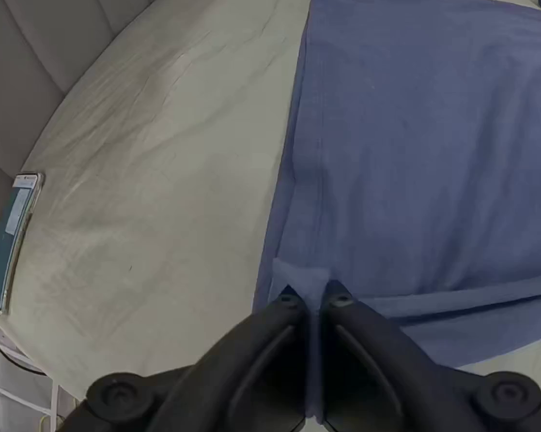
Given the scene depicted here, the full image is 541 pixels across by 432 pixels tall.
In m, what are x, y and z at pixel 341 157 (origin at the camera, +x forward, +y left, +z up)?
(0.179, -0.048, 0.039)

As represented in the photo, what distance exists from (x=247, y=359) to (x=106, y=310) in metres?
0.15

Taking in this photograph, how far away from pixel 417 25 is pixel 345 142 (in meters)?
0.20

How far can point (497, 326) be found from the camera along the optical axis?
0.11 m

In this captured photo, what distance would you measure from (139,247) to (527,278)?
0.26 m

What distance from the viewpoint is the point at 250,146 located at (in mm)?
206

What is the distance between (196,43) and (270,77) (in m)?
0.14

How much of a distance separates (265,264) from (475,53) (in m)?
0.28

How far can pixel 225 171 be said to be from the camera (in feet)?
0.66

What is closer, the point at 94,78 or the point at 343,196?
the point at 343,196

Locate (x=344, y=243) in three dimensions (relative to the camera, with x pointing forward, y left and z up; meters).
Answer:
(0.156, -0.042, -0.016)

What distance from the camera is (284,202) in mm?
176

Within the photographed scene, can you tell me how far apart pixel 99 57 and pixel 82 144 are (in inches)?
9.58

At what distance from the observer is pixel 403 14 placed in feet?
0.78

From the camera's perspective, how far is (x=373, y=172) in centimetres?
17.0

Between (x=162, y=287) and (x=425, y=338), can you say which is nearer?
(x=425, y=338)

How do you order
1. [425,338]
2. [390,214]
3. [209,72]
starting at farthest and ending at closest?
1. [209,72]
2. [390,214]
3. [425,338]

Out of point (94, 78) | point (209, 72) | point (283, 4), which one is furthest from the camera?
point (94, 78)

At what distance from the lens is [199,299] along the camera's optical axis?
166mm

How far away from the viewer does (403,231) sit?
0.15 m

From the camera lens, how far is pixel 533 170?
0.449 ft

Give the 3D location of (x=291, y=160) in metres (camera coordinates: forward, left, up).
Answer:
(0.189, -0.015, 0.038)

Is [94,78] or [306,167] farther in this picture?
[94,78]
